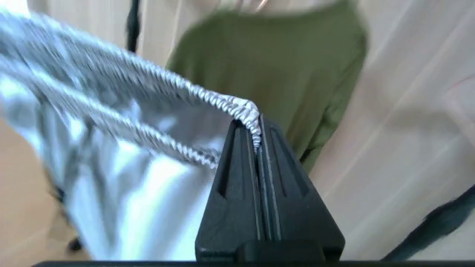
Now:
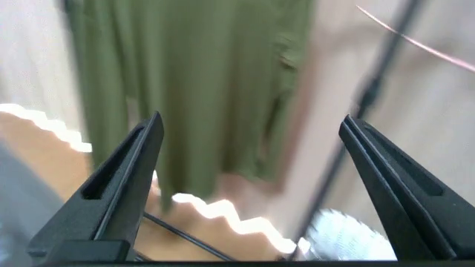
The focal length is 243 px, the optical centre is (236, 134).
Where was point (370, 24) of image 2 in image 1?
[446, 111]
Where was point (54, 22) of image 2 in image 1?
[114, 31]
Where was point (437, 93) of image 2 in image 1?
out of view
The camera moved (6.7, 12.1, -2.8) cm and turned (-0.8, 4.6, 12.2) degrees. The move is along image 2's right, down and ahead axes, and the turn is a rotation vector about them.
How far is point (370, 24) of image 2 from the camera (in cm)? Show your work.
Same point in image 1: (446, 111)
Lens distortion: small
Corrected for the turn = (446, 111) rotated by (0.8, -4.6, -12.2) degrees = (406, 70)
Shift in y = 70 - 24 = 46 px
Pixels from centre = 70 - 134 = -64 px
Depth = (focal length * move down - pixels from centre * move ahead) / shift = (243 * 12.1 - (-64) * (-2.8)) / 46 = (2940.3 - 179.2) / 46 = 2761.1 / 46 = 60.0 cm
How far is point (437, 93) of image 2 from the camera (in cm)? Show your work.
Same point in image 1: out of view, so can't triangulate
Depth by eye: about 62.7 cm
